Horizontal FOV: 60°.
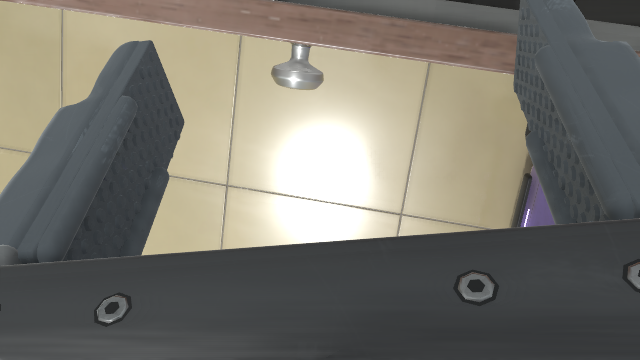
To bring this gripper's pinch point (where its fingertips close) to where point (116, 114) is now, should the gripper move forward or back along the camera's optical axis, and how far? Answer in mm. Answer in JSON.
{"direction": "back", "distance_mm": 28}

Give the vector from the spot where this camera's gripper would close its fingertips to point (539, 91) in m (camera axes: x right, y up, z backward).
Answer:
(0.046, -0.012, 0.025)

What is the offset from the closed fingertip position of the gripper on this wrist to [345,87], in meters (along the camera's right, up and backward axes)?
(0.050, 0.166, -1.031)

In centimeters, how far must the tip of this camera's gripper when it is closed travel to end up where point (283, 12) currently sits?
11.9

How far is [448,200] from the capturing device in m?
1.22

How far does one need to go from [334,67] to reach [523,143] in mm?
431

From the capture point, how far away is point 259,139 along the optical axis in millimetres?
1233

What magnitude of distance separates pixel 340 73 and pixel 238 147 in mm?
283

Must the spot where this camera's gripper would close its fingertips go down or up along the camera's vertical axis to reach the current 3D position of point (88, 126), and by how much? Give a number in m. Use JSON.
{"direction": "down", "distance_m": 0.020}

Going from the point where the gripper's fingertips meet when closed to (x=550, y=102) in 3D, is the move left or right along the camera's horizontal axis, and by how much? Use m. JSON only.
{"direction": "right", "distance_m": 0.044}

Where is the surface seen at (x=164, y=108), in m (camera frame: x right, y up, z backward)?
(-0.043, 0.020, -0.151)

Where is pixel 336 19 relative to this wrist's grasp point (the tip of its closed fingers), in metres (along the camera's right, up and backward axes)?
(0.003, 0.042, -0.106)

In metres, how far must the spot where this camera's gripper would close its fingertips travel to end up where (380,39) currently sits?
0.11

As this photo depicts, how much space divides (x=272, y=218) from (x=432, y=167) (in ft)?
1.25

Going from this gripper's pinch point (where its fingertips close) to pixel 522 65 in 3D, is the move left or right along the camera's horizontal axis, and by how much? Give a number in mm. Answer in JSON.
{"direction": "right", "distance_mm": 46}

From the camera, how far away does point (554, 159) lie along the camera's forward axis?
0.380ft

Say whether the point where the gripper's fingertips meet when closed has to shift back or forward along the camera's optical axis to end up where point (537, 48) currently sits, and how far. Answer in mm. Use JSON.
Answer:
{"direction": "back", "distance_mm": 29}

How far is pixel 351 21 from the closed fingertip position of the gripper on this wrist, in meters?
0.11

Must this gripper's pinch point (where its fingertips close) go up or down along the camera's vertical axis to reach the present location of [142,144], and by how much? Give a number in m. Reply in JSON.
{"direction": "down", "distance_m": 0.023}

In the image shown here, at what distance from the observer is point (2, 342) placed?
66 millimetres
